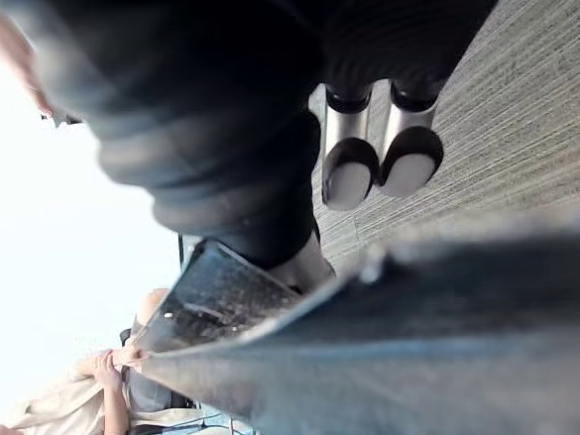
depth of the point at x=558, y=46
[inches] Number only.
18.0
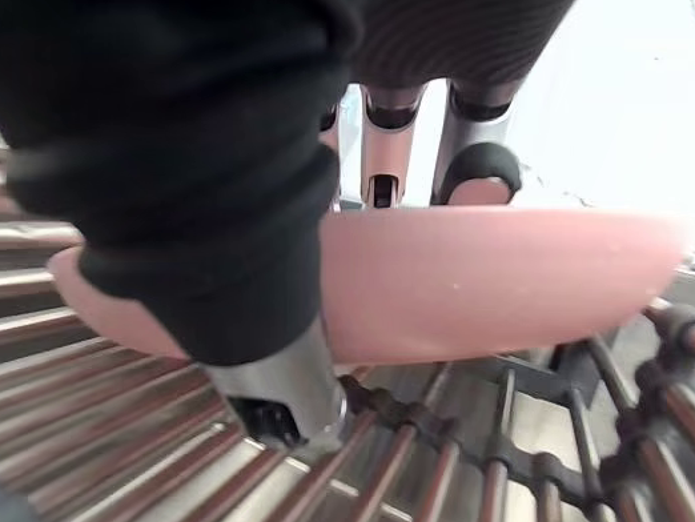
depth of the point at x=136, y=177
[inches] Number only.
1.6
